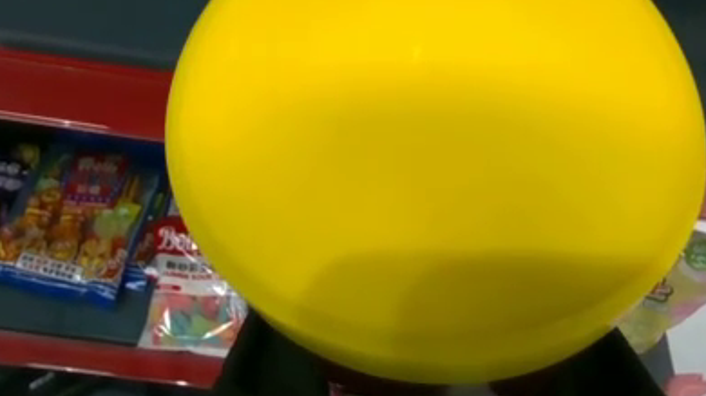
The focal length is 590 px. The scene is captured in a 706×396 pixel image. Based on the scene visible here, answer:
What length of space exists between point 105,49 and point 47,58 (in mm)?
32

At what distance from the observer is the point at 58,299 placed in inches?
26.94

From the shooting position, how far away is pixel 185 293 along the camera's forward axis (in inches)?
26.92

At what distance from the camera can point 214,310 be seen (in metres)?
0.679

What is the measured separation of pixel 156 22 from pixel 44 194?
0.459 metres

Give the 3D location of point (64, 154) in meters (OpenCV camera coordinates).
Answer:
(-0.366, -0.053, 0.774)

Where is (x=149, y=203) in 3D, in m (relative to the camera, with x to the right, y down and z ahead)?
(-0.252, 0.009, 0.751)

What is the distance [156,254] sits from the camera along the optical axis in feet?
2.327

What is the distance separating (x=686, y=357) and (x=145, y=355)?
1.304 m

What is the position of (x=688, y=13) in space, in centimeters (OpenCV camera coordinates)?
(25.2, -13.7, 45.2)

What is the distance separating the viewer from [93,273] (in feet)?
2.243

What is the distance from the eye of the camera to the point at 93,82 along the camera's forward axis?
34.7cm

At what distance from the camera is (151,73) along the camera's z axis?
346 mm

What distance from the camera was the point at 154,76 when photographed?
34.5 centimetres

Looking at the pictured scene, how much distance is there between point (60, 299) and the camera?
68.4 centimetres

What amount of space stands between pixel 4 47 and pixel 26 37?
1.3 centimetres
